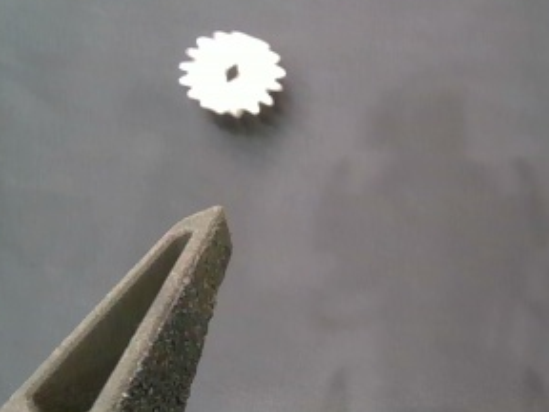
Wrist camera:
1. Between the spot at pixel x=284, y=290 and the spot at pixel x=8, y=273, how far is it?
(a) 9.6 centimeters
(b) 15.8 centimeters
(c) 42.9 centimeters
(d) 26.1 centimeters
b
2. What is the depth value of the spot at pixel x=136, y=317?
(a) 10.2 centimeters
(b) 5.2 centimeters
a
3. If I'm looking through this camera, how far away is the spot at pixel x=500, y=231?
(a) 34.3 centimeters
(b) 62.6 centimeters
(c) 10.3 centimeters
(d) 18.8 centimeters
a
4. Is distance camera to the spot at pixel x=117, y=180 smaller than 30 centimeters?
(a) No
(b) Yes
a
